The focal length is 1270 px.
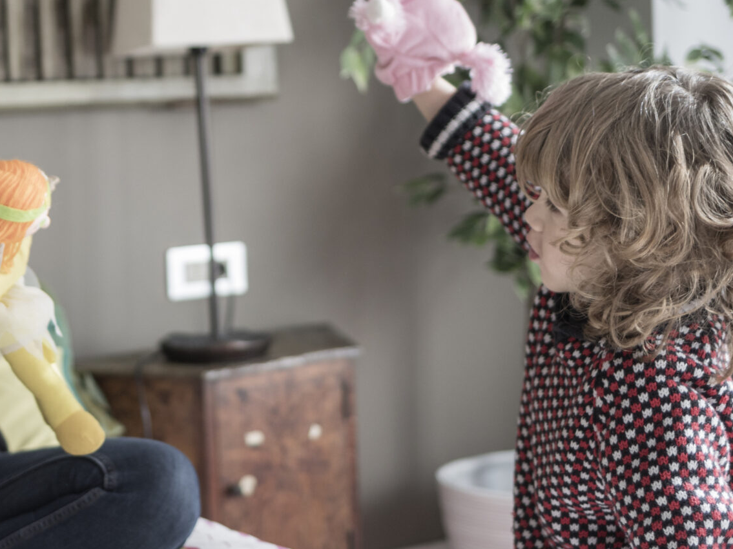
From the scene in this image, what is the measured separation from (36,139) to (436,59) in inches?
41.4

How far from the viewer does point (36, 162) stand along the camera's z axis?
2.28 metres

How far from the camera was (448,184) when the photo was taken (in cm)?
262

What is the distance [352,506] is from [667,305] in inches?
47.8

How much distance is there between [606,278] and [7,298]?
554mm

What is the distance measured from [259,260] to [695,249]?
1.44 metres

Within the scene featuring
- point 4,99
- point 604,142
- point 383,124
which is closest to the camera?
point 604,142

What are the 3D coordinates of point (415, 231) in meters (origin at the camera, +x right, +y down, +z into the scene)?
(0.10, -0.09, 2.68)

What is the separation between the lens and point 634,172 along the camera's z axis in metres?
1.12

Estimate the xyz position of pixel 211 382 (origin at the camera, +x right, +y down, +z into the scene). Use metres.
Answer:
(-0.25, 0.18, 2.07)

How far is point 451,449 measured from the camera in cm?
278

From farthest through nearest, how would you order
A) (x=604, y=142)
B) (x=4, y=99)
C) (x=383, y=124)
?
(x=383, y=124)
(x=4, y=99)
(x=604, y=142)

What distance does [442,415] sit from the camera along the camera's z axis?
2758mm

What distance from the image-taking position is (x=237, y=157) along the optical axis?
2464mm

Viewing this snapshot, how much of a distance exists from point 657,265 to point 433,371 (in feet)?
5.31

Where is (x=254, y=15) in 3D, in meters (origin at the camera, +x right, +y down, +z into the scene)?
(-0.19, -0.43, 2.10)

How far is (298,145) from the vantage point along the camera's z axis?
253 centimetres

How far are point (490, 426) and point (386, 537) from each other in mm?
347

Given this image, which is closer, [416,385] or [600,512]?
[600,512]

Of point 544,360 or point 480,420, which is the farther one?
point 480,420

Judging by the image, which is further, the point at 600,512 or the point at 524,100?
the point at 524,100

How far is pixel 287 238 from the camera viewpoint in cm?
253

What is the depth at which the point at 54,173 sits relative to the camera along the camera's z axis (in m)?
2.22
